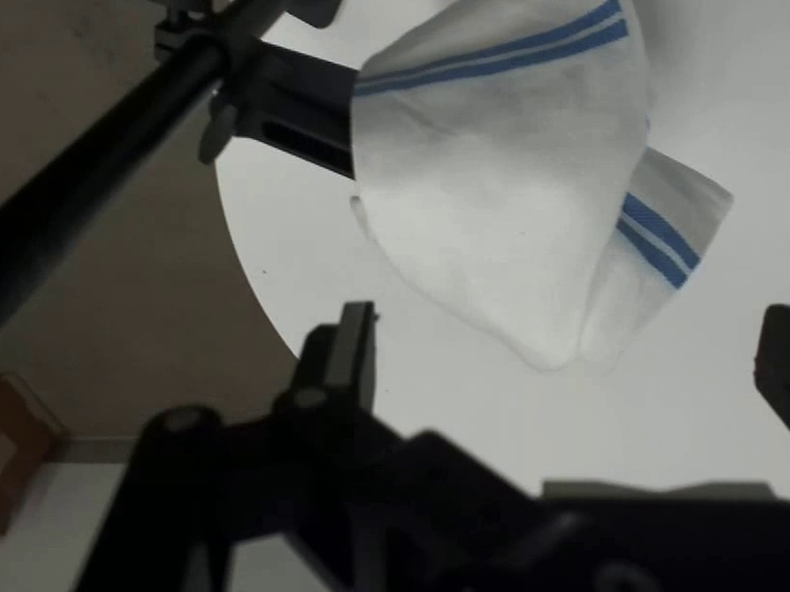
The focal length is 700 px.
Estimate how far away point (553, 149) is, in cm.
31.9
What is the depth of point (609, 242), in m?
0.32
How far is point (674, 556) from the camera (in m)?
0.09
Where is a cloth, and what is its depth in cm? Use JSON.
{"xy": [534, 219], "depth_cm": 32.2}
